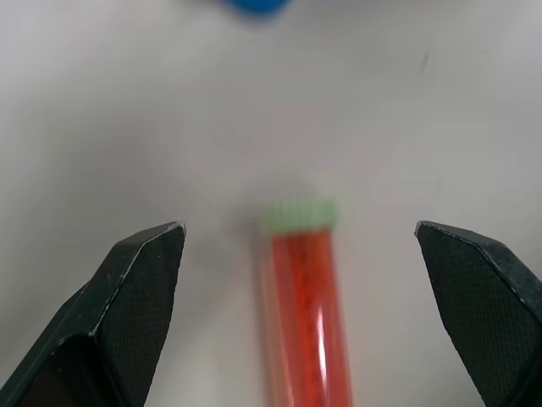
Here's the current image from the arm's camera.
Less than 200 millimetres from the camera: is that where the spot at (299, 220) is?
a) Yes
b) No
a
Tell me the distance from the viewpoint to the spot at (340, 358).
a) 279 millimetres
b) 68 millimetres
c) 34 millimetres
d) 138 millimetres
d
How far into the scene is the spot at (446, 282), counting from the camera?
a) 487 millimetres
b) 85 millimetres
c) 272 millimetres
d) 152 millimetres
b
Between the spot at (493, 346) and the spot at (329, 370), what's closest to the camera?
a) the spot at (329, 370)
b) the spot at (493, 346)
b
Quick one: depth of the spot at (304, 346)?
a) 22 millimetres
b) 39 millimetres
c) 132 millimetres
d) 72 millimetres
c
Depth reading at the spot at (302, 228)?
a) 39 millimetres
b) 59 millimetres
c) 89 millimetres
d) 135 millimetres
d
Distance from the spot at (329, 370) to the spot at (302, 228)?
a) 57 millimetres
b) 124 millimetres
a
